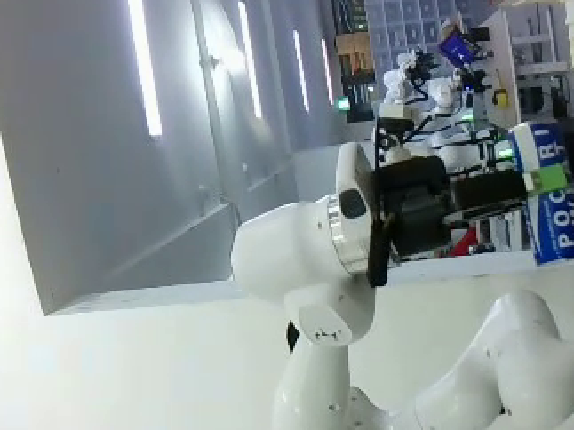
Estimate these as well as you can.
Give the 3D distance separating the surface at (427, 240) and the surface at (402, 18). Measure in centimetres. Approximately 594.0 cm.
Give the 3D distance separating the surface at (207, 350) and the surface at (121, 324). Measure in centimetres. Approximately 31.6 cm.
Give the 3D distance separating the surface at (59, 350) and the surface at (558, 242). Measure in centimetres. Approximately 201.2 cm.
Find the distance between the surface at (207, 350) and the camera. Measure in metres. Approximately 2.052 m.
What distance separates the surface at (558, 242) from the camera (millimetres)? Approximately 541 mm.
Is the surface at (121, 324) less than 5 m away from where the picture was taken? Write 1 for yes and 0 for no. 1
